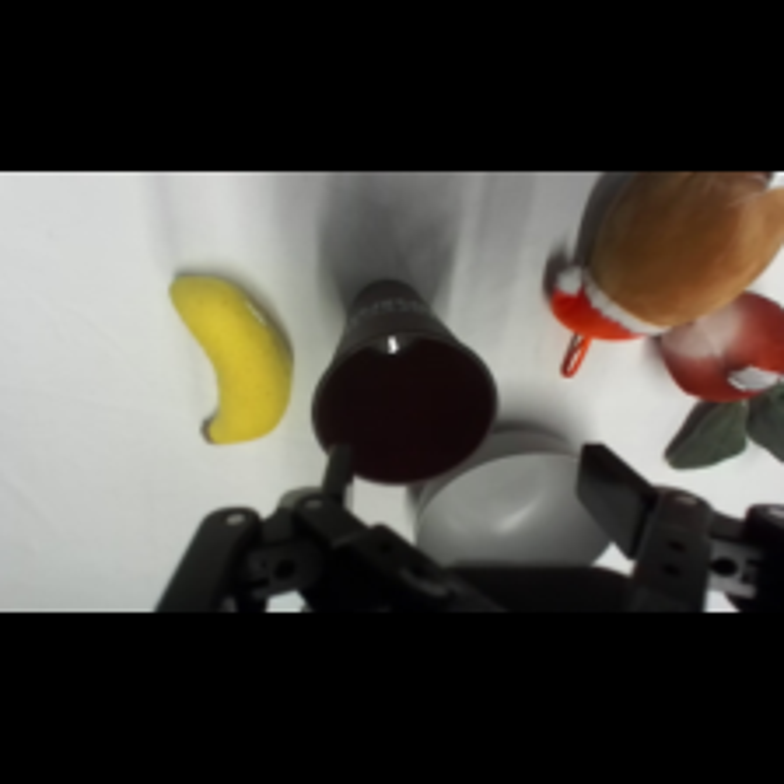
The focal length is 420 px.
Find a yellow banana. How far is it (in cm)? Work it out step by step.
Location: (250, 362)
Edges: (220, 282), (257, 435)
Span in pixels = √((257 − 220)² + (435 − 282)²) = 157 px
Actual span ≈ 11.6 cm
Distance from the camera = focal length × actual span ÷ span in pixels = 420 × 11.6 ÷ 157 = 31.0 cm
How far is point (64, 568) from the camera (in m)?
0.45
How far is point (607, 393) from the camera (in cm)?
37.2
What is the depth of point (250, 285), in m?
0.30
